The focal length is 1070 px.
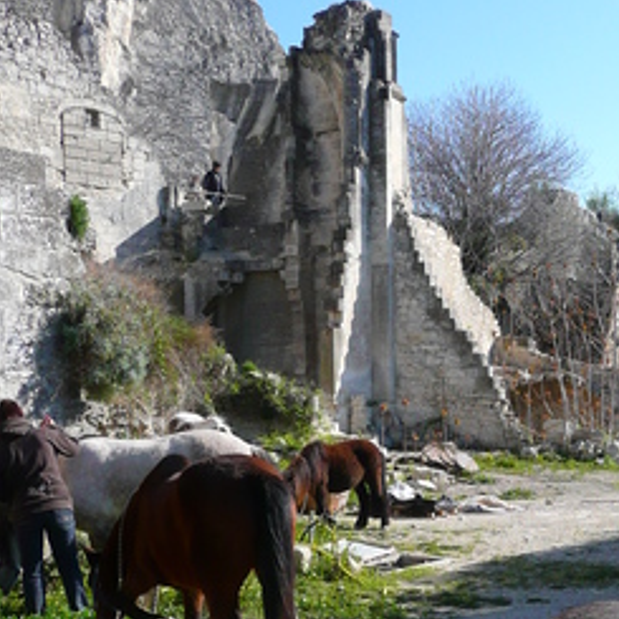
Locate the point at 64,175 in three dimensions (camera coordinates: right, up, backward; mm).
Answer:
(-3584, 1943, -17001)

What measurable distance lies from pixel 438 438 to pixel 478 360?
62.1 inches

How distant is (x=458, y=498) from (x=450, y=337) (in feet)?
22.0

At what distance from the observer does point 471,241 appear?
27.9 metres

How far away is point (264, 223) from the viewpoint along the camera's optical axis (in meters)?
20.7

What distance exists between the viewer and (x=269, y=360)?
64.8ft

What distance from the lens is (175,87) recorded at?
101 feet

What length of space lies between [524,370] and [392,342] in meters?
2.82

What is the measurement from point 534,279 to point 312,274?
7.56 metres

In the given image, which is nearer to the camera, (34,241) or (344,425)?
(34,241)

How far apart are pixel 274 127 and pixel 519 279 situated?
25.8 feet

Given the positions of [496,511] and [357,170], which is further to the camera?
[357,170]

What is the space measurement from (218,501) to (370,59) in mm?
16444

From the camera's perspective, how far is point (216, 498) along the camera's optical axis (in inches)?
176

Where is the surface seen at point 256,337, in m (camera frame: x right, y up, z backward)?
(-0.96, -0.53, -20.16)

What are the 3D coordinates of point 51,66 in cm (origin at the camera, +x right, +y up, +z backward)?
(-361, 341, -1653)

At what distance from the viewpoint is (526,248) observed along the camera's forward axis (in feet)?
88.9

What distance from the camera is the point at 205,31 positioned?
3346 centimetres

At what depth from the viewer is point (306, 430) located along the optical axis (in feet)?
51.6

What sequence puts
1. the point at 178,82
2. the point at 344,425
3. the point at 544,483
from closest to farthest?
1. the point at 544,483
2. the point at 344,425
3. the point at 178,82

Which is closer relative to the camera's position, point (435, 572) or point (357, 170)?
point (435, 572)

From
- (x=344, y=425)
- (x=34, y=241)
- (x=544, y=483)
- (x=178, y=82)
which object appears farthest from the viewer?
(x=178, y=82)

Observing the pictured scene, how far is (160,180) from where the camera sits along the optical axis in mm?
20977
